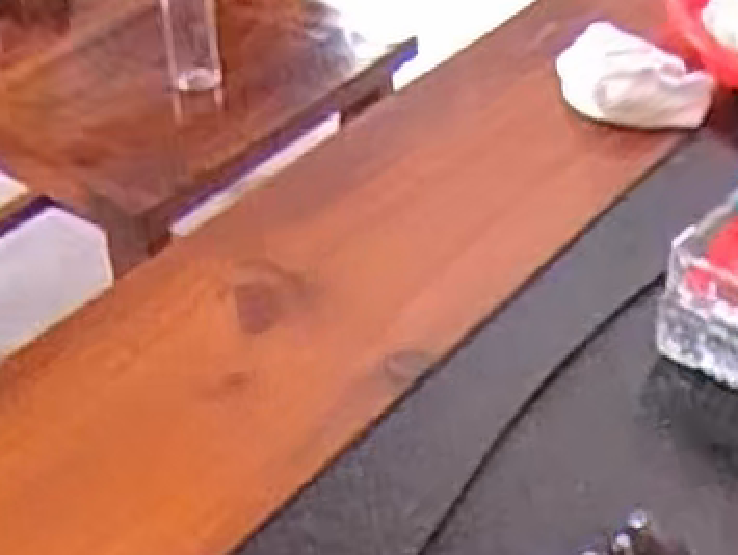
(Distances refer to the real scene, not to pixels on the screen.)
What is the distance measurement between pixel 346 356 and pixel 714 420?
0.206 metres

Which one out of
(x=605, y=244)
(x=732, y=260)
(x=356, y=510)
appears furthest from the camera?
(x=605, y=244)

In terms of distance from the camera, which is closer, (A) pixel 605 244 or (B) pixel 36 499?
(B) pixel 36 499

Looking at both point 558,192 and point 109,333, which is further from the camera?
point 558,192

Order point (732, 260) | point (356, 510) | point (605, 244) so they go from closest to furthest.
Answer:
point (356, 510) < point (732, 260) < point (605, 244)

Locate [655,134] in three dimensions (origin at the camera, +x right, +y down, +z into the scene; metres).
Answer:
(0.194, -0.097, 0.981)

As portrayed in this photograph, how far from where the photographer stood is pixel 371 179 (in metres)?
0.912

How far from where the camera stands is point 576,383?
0.814 meters

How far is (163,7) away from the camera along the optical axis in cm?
170.4

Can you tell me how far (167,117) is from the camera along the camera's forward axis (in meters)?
1.734

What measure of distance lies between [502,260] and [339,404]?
0.509ft

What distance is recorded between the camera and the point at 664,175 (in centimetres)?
94.1

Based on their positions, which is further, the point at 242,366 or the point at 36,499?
the point at 242,366

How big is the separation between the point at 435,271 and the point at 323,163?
135mm

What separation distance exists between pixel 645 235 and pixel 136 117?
37.39 inches

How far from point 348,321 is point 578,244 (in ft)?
0.520

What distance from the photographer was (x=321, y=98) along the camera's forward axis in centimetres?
166.8

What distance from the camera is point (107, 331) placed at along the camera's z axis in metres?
0.828

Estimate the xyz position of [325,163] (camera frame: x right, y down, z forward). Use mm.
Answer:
(-28, -73, 940)

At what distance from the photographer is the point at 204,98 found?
1.727 meters

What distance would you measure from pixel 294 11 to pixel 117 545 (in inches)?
46.50

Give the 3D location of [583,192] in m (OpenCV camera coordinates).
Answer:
(0.138, -0.055, 0.937)

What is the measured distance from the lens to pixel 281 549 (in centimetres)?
69.8
